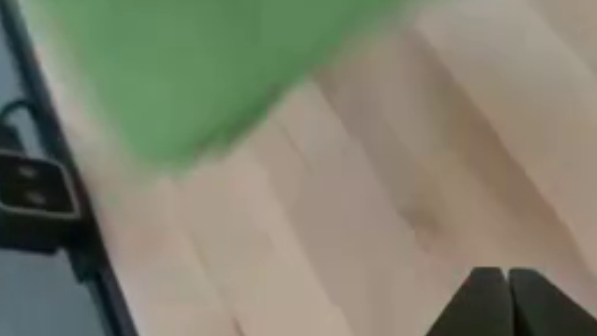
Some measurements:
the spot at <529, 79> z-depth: 0.28 m.
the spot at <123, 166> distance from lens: 0.43 m.
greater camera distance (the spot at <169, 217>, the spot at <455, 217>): The spot at <169, 217>.
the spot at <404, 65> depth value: 0.32 m.
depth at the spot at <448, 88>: 0.30 m.
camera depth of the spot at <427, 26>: 0.31 m.
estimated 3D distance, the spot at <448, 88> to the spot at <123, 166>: 0.20 m.
